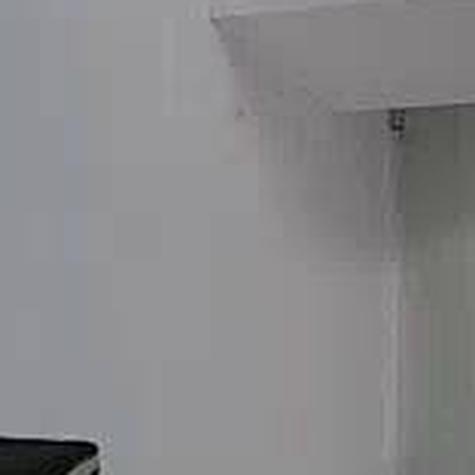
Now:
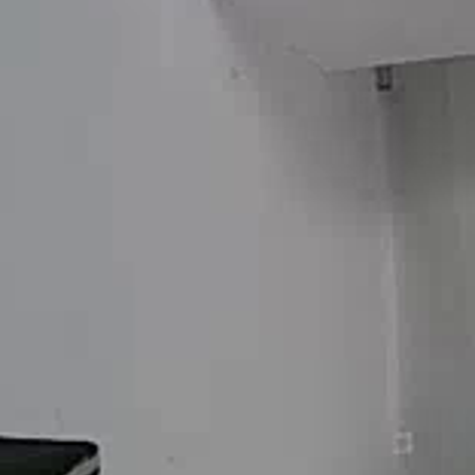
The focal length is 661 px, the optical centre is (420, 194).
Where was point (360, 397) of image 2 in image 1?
[352, 444]
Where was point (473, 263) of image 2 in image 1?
out of view
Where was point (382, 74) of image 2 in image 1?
[395, 115]
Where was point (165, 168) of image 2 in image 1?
[159, 207]
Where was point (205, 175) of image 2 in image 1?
[201, 214]
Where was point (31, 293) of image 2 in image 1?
[4, 335]
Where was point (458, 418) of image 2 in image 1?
[452, 471]
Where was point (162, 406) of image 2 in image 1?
[136, 454]
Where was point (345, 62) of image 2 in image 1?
[356, 103]
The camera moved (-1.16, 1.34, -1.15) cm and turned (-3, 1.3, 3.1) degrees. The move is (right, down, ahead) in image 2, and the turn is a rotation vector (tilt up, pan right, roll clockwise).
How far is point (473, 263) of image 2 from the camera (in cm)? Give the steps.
In image 1: out of view, so can't triangulate
Depth ≈ 100.0 cm
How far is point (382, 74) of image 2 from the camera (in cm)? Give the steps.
In image 1: (395, 115)
Lens distortion: small
Corrected for the turn = (395, 115) rotated by (3, -1.3, -3.1) degrees = (375, 81)
Parallax in x = 375 − 382 = -7 px, too small to triangulate
Depth ≈ 102.7 cm
